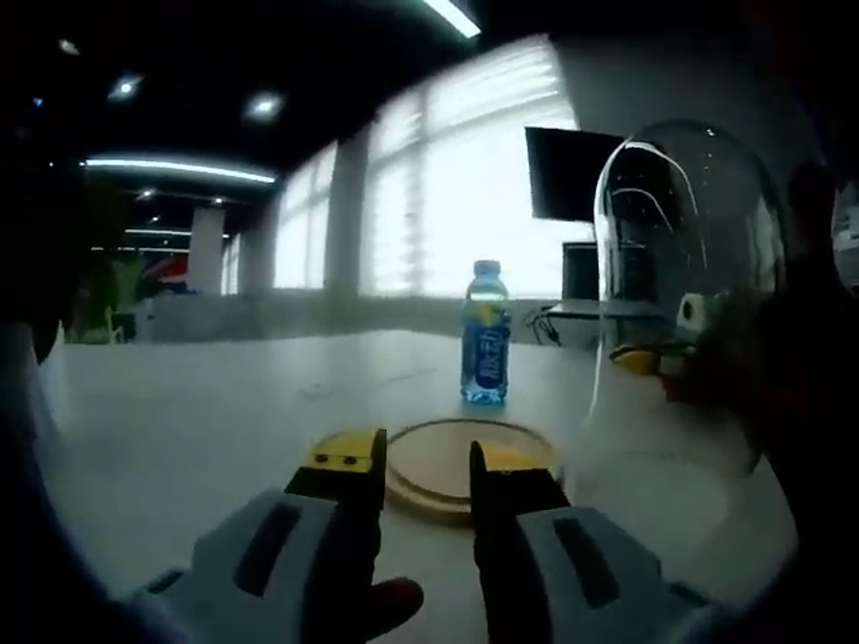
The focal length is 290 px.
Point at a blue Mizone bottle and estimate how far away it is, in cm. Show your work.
Pixel: (485, 334)
Edge pixels: (462, 331), (510, 332)
Span in pixels = sqrt((510 - 462)**2 + (332 - 331)**2) = 48 px
Real span ~ 7.1 cm
Depth = focal length * real span / span in pixels = 290 * 7.1 / 48 = 42.9 cm
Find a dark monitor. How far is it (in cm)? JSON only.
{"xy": [571, 171], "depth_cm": 86.3}
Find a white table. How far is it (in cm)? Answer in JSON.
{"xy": [203, 416], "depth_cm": 26.2}
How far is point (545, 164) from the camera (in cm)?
88.4
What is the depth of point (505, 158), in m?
1.52
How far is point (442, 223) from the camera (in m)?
1.85
